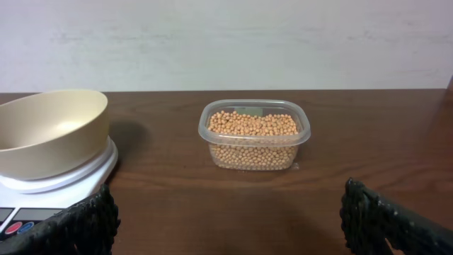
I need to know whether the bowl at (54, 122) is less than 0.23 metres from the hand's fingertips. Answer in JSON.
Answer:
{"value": false}
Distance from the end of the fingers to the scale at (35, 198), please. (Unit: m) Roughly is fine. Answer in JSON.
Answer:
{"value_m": 0.31}
